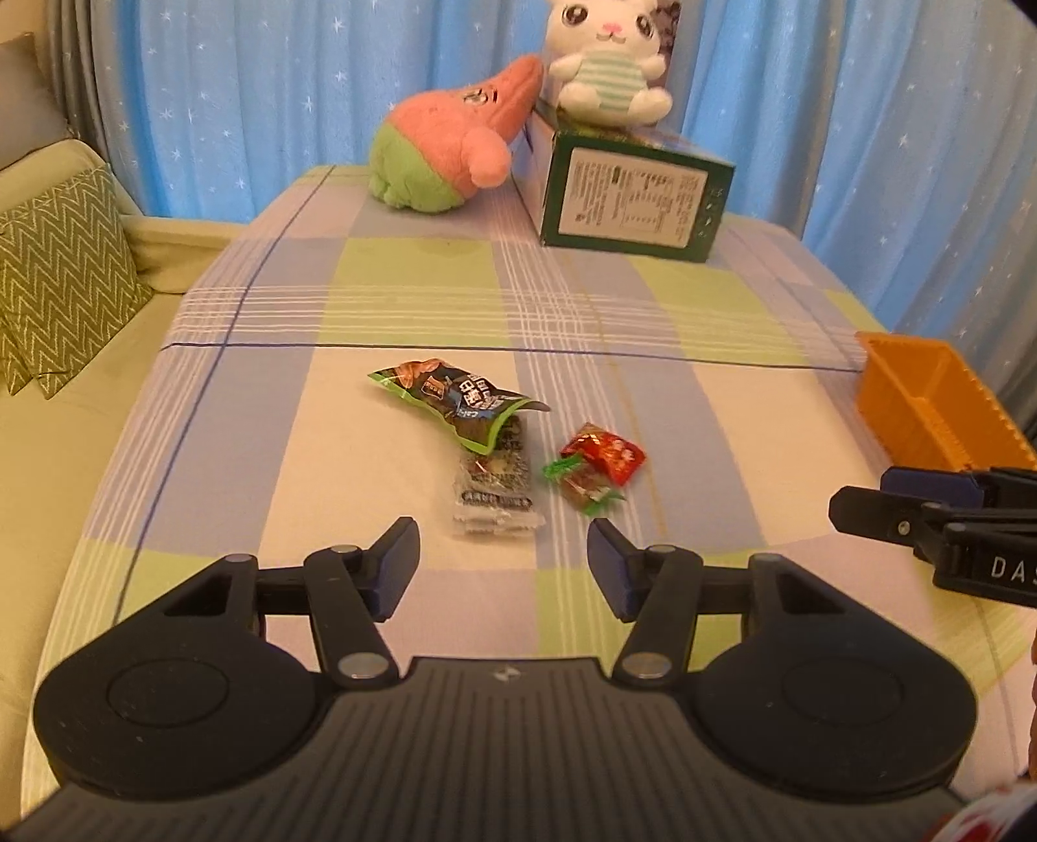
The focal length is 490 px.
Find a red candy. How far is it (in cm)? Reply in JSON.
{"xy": [617, 457], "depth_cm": 27.9}
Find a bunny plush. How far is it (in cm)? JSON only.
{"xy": [603, 42], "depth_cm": 37.5}
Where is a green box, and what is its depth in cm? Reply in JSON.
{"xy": [635, 191], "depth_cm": 45.0}
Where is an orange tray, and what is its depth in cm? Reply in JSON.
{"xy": [908, 410], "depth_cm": 29.2}
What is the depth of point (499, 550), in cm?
24.6
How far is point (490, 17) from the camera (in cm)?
61.4
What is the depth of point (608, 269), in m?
0.468
